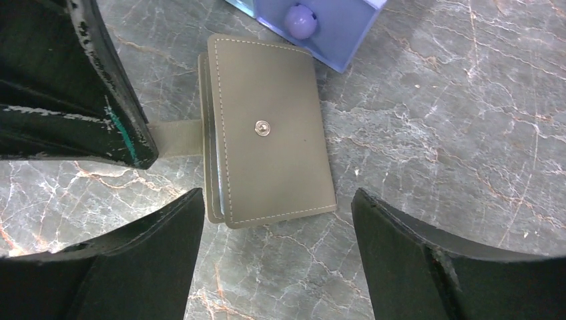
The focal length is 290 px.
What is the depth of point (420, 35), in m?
0.21
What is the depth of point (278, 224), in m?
0.19
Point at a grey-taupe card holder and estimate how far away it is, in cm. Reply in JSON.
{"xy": [270, 160], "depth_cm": 16.3}
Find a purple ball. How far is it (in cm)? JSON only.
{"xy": [300, 20], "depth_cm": 16.3}
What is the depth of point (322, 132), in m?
0.18
